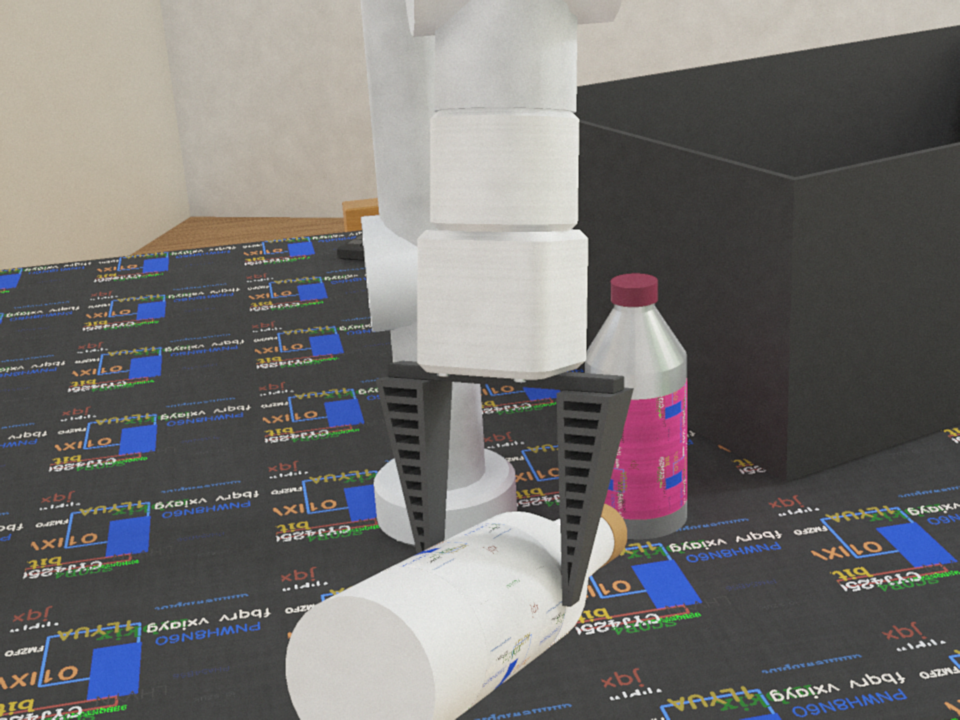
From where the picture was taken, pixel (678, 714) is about 0.719 m away.
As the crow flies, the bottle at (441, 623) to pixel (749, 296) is 0.540 m.
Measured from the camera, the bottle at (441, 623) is 0.465 m away.
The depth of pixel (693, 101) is 1.309 m.
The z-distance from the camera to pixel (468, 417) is 0.894 m.
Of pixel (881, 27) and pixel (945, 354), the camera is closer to pixel (945, 354).
